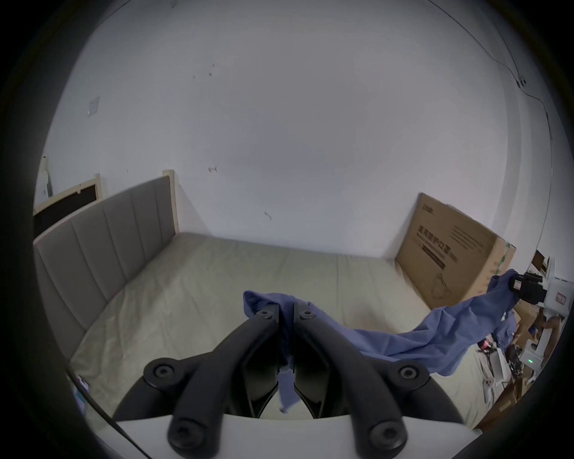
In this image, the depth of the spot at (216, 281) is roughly 65.1 centimeters.
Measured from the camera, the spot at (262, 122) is 71.9 centimeters away.
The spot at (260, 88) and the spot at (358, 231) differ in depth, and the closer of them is the spot at (260, 88).
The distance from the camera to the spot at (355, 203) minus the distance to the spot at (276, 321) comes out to 81.8 centimeters.
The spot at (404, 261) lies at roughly 95.1 centimeters from the camera.
